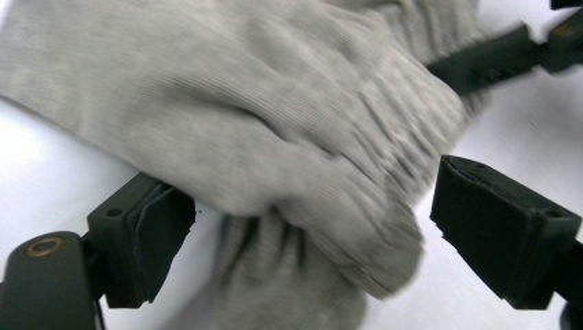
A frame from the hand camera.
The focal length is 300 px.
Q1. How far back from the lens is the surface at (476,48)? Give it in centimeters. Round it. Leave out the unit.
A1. 13

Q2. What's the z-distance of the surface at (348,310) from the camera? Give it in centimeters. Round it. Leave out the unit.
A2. 10

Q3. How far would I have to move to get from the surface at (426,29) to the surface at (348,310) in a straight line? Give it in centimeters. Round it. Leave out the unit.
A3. 17

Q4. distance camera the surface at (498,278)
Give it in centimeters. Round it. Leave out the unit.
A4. 7

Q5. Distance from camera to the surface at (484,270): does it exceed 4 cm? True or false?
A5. true

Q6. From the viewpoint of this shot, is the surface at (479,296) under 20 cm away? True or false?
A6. true

